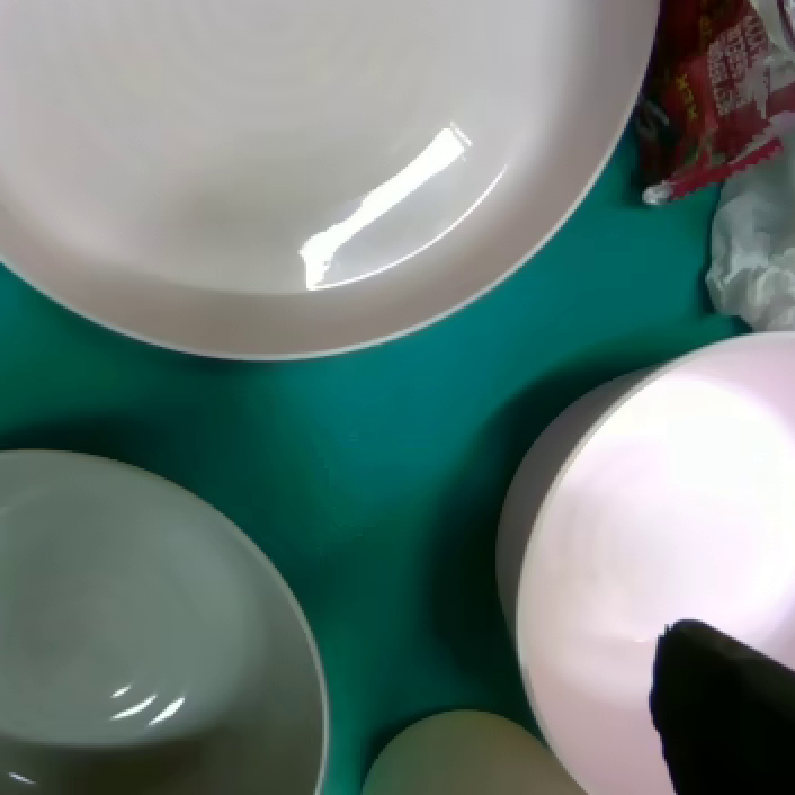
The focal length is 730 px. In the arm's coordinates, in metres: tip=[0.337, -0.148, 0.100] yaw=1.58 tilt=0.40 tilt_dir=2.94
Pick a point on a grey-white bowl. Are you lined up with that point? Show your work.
Grey-white bowl: at (73, 615)
Spot straight below the gripper: (270, 493)
Error right in the picture ≈ -0.051 m
Error up in the picture ≈ -0.033 m
Picture right, in the arm's axes = (cos(yaw), sin(yaw)) = (cos(1.58), sin(1.58)) = (-0.009, 1.000)
Picture up, in the arm's axes = (-sin(yaw), cos(yaw)) = (-1.000, -0.009)
Move = error right × picture right + error up × picture up = -0.051 × (-0.009, 1.000) + (-0.033) × (-1.000, -0.009) = (0.033, -0.051) m
Target = tip + move = (0.337, -0.148) + (0.033, -0.051) = (0.370, -0.199) m
Length of the move = √(0.033² + (-0.051)²) = 0.061 m
Lined up (within 0.02 m)? 0.061 ≥ 0.02, so no
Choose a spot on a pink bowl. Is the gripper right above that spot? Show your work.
Pink bowl: at (757, 546)
Spot straight below the gripper: (270, 493)
Error right in the picture ≈ 0.139 m
Error up in the picture ≈ -0.015 m
Picture right, in the arm's axes = (cos(yaw), sin(yaw)) = (cos(1.58), sin(1.58)) = (-0.009, 1.000)
Picture up, in the arm's axes = (-sin(yaw), cos(yaw)) = (-1.000, -0.009)
Move = error right × picture right + error up × picture up = 0.139 × (-0.009, 1.000) + (-0.015) × (-1.000, -0.009) = (0.014, 0.139) m
Target = tip + move = (0.337, -0.148) + (0.014, 0.139) = (0.351, -0.009) m
Length of the move = √(0.014² + 0.139²) = 0.140 m
Lined up (within 0.02 m)? 0.140 ≥ 0.02, so no
